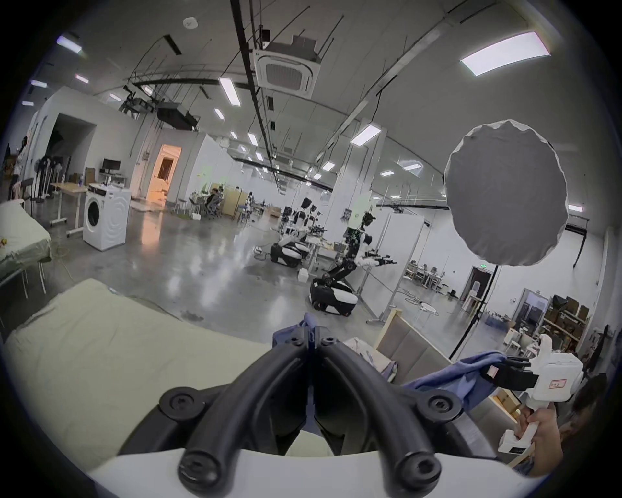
Estimate the distance from the camera to the spot at pixel (405, 242). [meters] Number only. 2.61
need distance the spot at pixel (351, 145) to the spot at pixel (192, 118)
[meters] Number only. 5.95
Let me know whether the spot at pixel (192, 118) is farther from the camera than 8 m. No.
What is the true 3D distance from the spot at pixel (399, 331) to the spot at pixel (339, 203) (meters)? Number only. 5.43
Which one is less deep in the scene, the spot at pixel (350, 232) or the spot at pixel (351, 145)? spot at pixel (350, 232)
